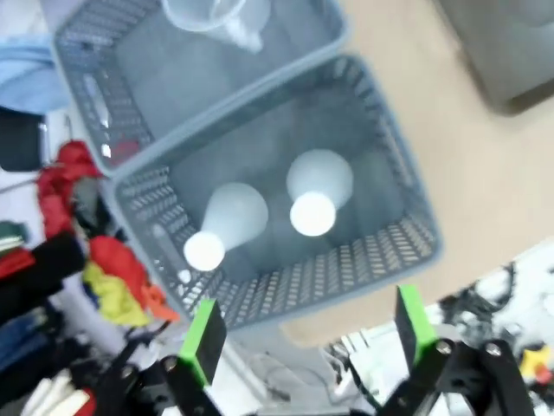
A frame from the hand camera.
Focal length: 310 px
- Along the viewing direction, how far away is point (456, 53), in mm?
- Around 324 mm.
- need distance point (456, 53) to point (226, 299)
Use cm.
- I get 45.9 cm.
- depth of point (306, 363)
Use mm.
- I'd estimate 1597 mm.
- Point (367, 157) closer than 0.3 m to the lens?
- nope
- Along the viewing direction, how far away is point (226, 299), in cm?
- 42.7 cm.
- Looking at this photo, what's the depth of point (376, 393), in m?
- Point (376, 393) sits about 0.629 m away.
